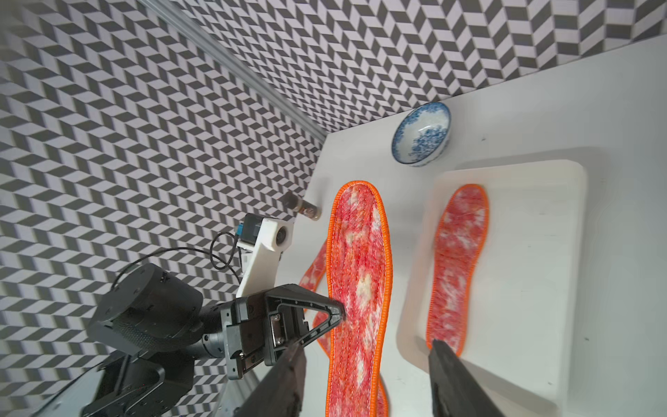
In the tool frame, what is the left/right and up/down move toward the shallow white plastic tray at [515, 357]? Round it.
right: 0.19 m, down: 0.16 m
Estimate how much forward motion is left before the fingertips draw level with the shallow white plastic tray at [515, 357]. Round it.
about 0.11 m
